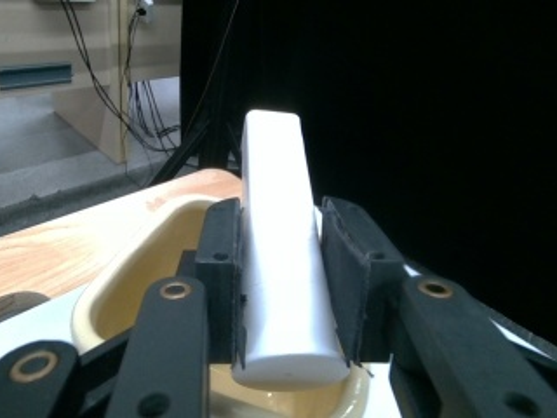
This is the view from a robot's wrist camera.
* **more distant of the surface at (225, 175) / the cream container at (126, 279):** The surface at (225, 175)
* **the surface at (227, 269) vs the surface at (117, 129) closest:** The surface at (227, 269)
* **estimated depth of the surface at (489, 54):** 685 mm
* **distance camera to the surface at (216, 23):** 1051 mm
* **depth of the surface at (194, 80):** 1189 mm
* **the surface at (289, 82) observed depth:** 988 mm
